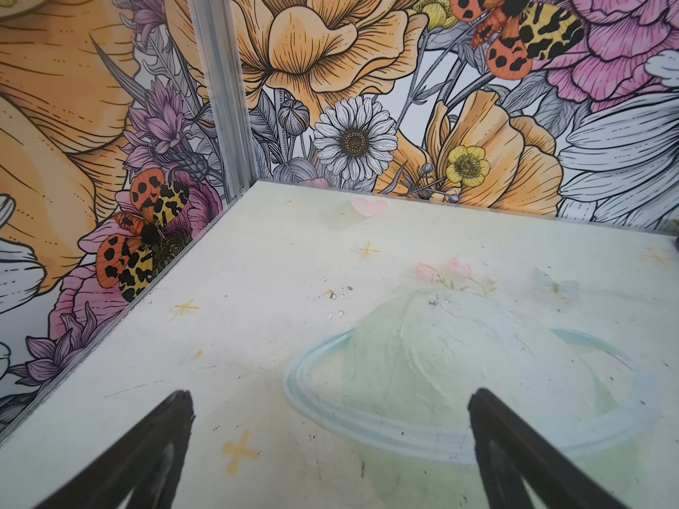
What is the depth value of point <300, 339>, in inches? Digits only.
9.7
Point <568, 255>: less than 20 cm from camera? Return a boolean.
False
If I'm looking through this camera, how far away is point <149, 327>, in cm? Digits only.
25.3
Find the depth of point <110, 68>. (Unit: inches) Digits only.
10.4
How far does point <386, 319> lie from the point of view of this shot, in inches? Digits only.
10.4
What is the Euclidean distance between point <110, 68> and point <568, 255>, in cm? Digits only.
51.5
